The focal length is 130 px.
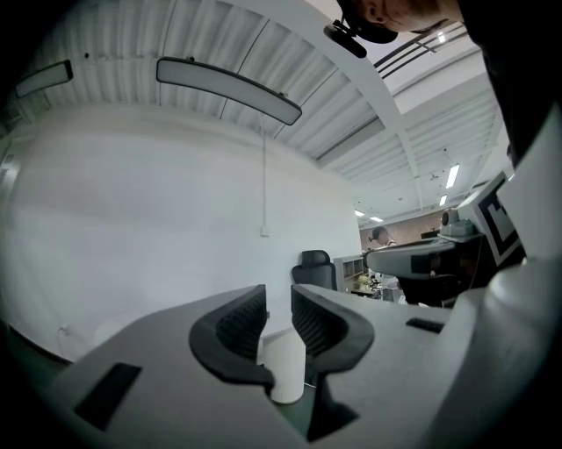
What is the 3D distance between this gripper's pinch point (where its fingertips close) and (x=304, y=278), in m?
1.296

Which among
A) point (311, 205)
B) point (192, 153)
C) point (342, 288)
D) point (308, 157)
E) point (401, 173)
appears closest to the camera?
point (192, 153)

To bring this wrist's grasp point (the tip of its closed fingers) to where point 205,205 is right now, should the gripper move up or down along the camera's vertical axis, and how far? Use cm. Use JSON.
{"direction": "up", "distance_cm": 20.1}

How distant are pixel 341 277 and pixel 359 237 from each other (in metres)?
1.416

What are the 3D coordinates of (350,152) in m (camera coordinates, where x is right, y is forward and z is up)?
(1.134, 1.881, 1.183)

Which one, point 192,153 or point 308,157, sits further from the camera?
point 308,157

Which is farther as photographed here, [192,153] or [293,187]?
[293,187]

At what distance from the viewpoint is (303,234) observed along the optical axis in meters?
1.544

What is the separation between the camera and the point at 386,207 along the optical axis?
197.56 inches

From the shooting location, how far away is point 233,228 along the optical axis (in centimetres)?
107.9

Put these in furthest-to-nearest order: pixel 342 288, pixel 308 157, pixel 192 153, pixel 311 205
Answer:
pixel 308 157 → pixel 311 205 → pixel 342 288 → pixel 192 153

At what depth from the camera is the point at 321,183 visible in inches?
84.26

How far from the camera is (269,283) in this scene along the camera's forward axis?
44.46 inches

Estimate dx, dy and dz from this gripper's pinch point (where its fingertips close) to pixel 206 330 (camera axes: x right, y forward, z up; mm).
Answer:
(-44, -62, 2)

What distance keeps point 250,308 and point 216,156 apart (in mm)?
1441

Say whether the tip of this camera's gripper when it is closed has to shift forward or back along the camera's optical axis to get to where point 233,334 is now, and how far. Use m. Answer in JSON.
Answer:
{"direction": "back", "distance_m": 0.043}

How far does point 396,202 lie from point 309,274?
18.582ft

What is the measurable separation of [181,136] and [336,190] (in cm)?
252.7

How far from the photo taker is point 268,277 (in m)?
1.142

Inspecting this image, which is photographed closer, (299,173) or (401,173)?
(299,173)

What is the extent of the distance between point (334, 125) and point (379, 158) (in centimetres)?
142.1

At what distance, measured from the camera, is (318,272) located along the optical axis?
1377mm

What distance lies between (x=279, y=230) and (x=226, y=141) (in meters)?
1.150

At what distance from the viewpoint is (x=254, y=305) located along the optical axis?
0.090 meters

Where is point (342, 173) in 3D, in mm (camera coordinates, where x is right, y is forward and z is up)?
(1407, 2790, 1170)

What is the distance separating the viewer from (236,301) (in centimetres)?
7.9

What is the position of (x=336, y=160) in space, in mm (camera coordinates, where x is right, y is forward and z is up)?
(956, 2085, 1116)
